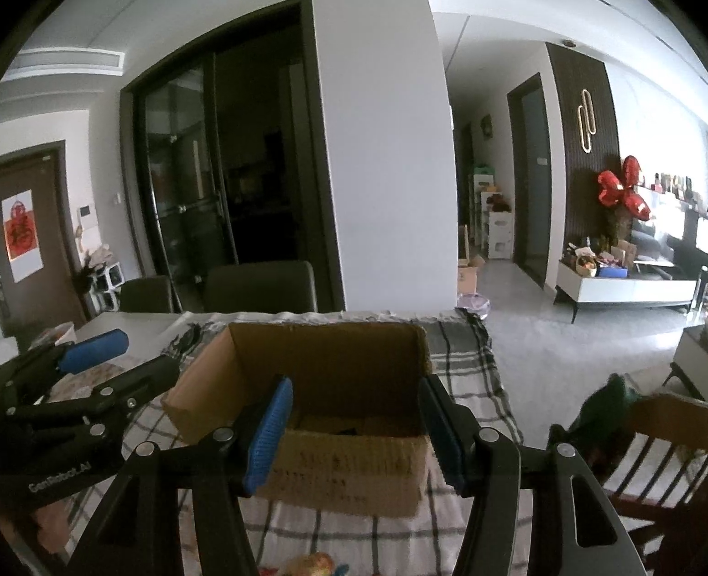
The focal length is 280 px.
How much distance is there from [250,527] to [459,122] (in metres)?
4.690

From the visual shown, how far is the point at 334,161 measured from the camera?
1.241m

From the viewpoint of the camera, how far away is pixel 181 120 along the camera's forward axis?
1.341m

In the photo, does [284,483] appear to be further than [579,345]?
No

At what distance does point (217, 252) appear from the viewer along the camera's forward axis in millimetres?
1665

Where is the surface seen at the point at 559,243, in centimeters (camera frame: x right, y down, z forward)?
(173.9, -40.7, 191.3)

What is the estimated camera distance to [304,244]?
1.622 metres

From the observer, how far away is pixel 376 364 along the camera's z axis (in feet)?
0.991

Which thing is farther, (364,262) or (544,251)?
(544,251)

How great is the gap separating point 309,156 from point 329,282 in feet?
2.299

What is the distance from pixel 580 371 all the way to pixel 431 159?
145.7 cm

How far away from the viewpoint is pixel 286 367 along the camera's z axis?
1.068 feet

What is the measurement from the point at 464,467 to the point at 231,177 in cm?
177.4

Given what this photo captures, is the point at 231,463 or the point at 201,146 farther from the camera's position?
the point at 201,146

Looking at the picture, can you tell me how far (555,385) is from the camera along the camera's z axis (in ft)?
3.850

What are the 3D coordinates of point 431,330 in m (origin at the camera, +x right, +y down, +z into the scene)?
(0.153, 0.082, 0.540)

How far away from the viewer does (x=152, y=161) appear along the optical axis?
4.812ft

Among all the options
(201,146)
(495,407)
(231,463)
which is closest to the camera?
(231,463)

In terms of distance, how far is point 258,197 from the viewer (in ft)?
5.076

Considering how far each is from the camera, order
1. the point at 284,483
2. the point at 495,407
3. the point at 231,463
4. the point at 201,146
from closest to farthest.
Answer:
the point at 231,463
the point at 284,483
the point at 495,407
the point at 201,146

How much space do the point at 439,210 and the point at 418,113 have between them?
1.573ft

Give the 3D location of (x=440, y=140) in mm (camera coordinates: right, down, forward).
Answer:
(397, -687, 1129)

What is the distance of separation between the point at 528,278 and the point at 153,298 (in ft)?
10.116
